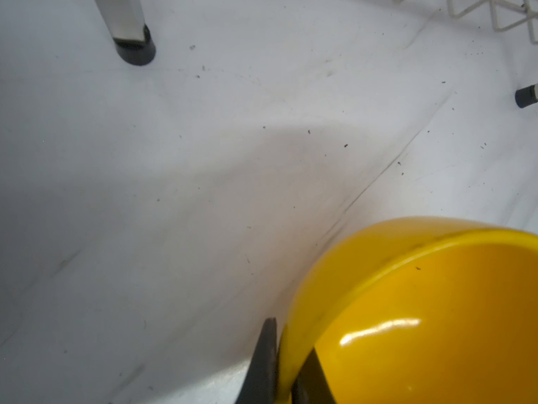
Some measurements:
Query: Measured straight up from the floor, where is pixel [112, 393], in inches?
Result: 0.0 in
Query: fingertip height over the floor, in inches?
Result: 1.2 in
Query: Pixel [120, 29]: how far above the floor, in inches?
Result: 0.7 in
